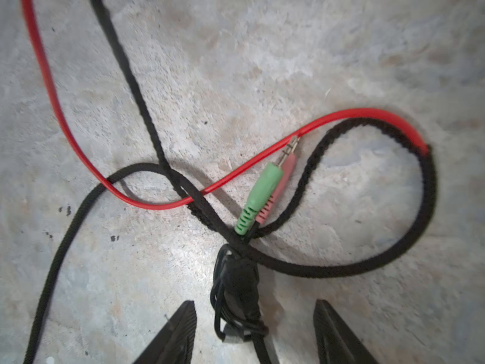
- Estimate how much forward motion is left before the fingertips come level with the green plug at (261, 191).
- about 21 millimetres
- What is the lateral distance, with direction, from the gripper tips to the pink plug at (287, 171)?
- 18 millimetres to the right
- For the gripper to line up with the pink plug at (287, 171), what vertical move in the tool frame is needed?
- 52 millimetres up
- how much left or right till im lined up with the green plug at (261, 191)
- 5 millimetres to the right
- How much farther forward along the gripper's pointing direction is the pink plug at (287, 171) than the fingertips?
- about 33 millimetres
- What's the vertical misalignment between the gripper heading and the green plug at (261, 191), seen in the wrist cam?
- 48 millimetres up
